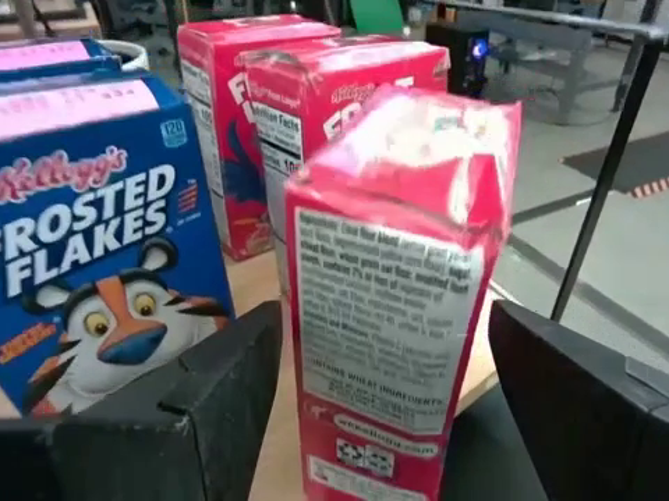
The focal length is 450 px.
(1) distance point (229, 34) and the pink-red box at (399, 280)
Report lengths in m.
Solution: 0.173 m
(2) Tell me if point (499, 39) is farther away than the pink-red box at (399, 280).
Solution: yes
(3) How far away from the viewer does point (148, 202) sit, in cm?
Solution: 13.5 cm
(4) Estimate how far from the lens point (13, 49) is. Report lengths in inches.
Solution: 6.8 in
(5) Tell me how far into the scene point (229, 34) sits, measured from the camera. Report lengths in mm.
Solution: 207 mm
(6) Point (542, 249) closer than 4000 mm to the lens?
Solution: yes
